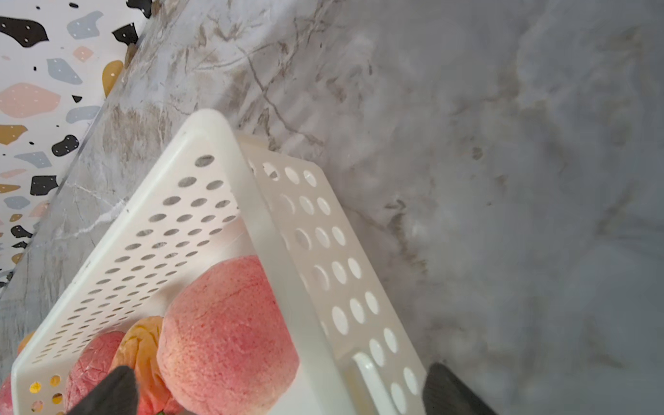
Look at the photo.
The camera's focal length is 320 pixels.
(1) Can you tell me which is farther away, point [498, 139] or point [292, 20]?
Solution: point [292, 20]
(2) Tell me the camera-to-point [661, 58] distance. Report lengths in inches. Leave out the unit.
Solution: 4.7
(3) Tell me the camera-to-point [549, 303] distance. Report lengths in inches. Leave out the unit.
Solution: 5.3
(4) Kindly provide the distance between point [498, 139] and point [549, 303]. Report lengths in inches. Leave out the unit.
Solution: 2.3
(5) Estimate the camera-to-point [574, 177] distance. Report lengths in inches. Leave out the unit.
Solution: 5.1
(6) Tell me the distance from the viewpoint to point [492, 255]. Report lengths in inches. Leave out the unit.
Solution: 5.6
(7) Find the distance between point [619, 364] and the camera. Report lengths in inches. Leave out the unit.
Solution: 4.9
